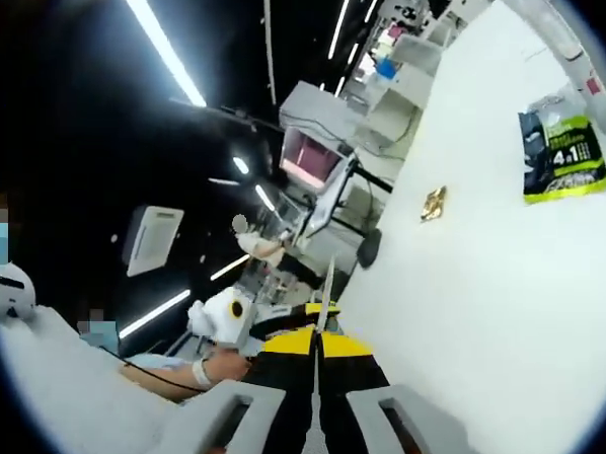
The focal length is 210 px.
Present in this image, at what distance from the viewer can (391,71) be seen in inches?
81.25

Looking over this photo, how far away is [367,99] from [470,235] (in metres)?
3.543

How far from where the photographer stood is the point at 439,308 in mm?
199

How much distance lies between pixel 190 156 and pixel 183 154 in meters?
0.145

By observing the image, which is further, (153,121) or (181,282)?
(181,282)

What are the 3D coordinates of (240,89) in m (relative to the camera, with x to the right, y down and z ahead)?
(-1.015, -2.199, 2.821)

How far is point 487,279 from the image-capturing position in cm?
14.9

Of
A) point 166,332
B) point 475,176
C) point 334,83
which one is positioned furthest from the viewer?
point 334,83

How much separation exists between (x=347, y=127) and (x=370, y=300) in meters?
4.193

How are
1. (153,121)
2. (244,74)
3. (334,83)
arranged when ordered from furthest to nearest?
(334,83), (244,74), (153,121)

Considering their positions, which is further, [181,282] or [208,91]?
[181,282]

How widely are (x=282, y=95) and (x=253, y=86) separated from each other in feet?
3.872

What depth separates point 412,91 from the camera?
201.1 cm

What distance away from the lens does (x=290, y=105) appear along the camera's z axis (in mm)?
4072

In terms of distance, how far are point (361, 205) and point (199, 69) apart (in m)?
2.455

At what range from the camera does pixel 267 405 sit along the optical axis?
0.148ft

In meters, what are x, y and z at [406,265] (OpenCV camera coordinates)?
(0.169, 0.062, 0.318)

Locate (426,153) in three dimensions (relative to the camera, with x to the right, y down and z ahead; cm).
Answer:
(29.2, -17.8, 43.1)

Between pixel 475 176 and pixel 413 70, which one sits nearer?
pixel 475 176

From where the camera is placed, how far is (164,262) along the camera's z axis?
9.073 ft

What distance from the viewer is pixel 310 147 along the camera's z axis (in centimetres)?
71.4

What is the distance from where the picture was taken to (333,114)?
3.908 metres

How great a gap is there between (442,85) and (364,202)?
1.549m
